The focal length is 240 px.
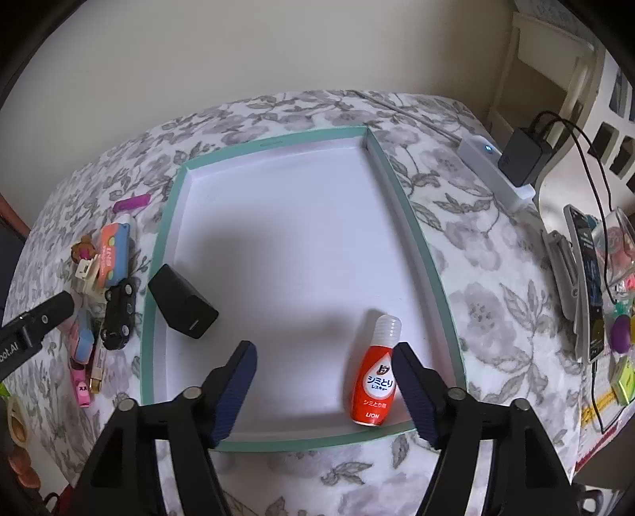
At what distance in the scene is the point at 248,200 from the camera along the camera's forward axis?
0.775 ft

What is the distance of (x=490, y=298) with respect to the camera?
179 millimetres

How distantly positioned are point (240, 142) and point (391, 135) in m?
0.207

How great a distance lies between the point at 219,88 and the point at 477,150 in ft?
1.531

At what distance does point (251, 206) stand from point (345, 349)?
164 millimetres

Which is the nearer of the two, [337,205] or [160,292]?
[160,292]

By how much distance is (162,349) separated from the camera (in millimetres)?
171

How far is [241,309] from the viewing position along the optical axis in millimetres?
187

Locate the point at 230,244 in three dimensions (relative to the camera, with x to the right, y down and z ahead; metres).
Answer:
(-0.085, -0.033, 0.215)

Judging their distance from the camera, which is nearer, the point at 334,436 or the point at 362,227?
the point at 334,436

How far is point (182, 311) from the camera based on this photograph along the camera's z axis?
148mm

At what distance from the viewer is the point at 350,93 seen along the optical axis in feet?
1.129

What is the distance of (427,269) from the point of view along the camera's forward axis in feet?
0.567

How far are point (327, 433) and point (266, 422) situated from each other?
0.044 metres

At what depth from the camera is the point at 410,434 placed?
0.141 metres

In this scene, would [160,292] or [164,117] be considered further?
[164,117]

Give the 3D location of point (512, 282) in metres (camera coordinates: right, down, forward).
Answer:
(0.182, 0.003, 0.183)

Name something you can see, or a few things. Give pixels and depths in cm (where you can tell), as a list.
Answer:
- teal-rimmed white tray (417,234): 18.1 cm
- white power strip (496,171): 21.3 cm
- black charger block (180,303): 14.7 cm
- stand (563,276)
- black adapter (523,156)
- red stain-remover bottle (375,377): 14.2 cm
